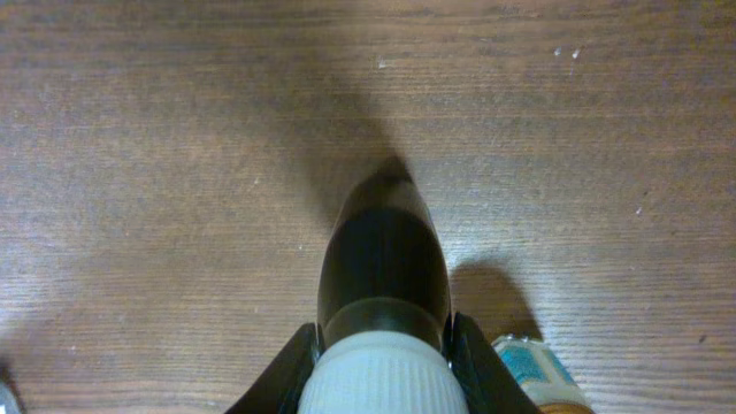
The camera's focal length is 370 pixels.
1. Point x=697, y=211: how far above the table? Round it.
0 centimeters
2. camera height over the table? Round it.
15 centimeters
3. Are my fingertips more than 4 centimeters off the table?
yes
